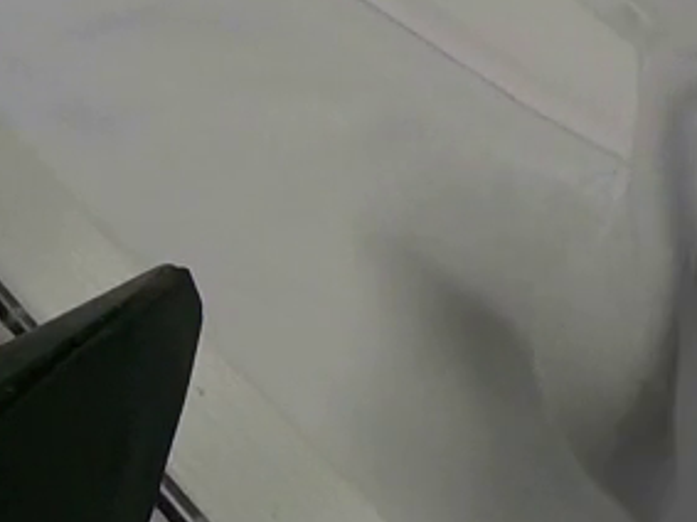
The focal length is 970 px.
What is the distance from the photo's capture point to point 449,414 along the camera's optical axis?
0.220 m

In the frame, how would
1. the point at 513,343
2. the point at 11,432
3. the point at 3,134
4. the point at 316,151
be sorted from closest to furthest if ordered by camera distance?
the point at 11,432, the point at 513,343, the point at 316,151, the point at 3,134

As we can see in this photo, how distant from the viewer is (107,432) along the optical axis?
12.2cm

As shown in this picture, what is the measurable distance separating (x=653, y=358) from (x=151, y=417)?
0.095m

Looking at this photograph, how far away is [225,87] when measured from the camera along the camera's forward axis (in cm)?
24.2

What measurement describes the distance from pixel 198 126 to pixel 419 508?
0.109 metres

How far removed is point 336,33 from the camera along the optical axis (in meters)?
0.214

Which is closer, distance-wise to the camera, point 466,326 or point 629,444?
point 629,444

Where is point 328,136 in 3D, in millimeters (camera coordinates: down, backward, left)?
(-29, -223, 4)

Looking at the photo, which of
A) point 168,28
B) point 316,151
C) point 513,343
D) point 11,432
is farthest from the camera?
point 168,28

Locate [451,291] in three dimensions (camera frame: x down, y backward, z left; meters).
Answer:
(0.007, -0.210, -0.023)

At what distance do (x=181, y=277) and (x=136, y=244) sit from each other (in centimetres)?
13.7

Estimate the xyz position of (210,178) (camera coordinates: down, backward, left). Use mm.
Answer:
(-21, -254, 35)

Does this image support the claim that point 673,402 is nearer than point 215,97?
Yes

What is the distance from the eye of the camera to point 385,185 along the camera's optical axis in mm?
215

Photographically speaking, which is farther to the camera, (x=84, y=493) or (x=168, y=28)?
(x=168, y=28)

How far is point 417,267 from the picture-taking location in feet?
0.705

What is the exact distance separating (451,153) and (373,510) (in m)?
0.096

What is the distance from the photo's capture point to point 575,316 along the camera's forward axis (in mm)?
191

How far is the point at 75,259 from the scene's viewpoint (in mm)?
304

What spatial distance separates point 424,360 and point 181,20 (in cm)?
10.5

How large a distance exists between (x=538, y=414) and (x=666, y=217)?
54 millimetres

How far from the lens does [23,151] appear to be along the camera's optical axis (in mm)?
308
